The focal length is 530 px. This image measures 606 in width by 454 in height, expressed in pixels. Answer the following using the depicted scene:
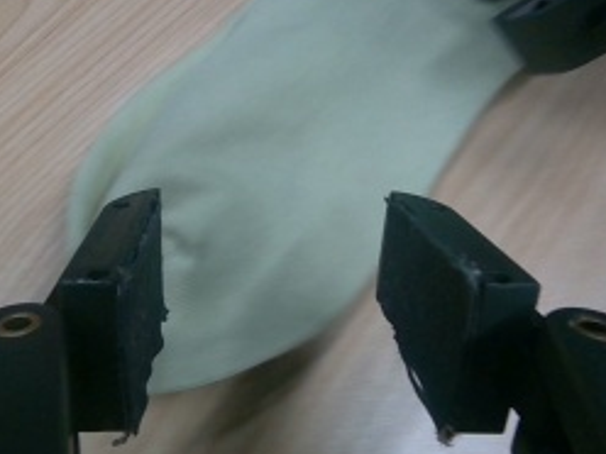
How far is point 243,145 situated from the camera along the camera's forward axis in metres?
0.130

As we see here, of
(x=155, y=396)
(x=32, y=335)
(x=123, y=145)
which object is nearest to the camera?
(x=32, y=335)

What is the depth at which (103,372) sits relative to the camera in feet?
0.228

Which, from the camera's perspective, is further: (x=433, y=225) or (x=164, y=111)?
(x=164, y=111)

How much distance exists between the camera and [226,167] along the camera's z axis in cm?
12.3

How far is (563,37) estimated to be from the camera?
15.6 cm

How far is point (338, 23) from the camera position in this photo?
168 mm

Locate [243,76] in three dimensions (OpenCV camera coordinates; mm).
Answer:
(-17, -43, 150)

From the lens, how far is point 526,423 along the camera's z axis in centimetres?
7.7

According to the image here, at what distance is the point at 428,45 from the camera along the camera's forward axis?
0.565 ft

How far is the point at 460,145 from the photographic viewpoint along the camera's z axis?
16.3 cm

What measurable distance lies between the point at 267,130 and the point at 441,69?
0.207ft

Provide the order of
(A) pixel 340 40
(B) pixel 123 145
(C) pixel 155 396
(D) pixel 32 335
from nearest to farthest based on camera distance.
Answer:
(D) pixel 32 335, (C) pixel 155 396, (B) pixel 123 145, (A) pixel 340 40

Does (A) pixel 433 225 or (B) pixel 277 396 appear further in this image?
(B) pixel 277 396

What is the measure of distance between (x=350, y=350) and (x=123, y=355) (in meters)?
0.070

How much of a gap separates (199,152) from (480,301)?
0.237 ft

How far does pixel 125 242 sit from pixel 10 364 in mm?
26

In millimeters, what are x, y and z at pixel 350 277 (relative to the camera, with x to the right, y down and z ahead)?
(11, 12, 131)

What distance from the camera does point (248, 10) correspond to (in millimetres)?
170

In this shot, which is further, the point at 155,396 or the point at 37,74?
the point at 37,74

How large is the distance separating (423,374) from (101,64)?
0.124 meters

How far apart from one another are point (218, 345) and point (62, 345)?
61mm

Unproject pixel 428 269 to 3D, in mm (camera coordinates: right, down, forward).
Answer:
(20, 7, 88)
